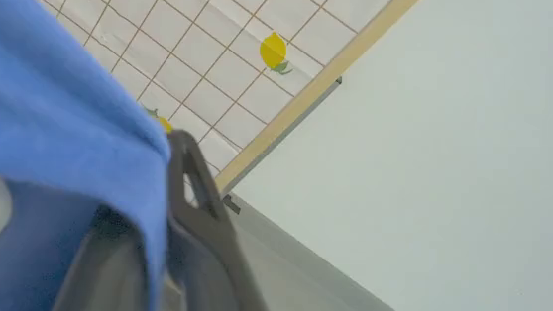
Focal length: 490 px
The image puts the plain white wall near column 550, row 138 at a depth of 81 cm.
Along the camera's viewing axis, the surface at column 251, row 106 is 61 cm out.
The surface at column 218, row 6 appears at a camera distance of 53 cm.
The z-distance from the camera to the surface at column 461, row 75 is 76 cm.
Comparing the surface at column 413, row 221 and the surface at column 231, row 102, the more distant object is the surface at column 413, row 221.
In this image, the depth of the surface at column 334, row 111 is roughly 80 cm.
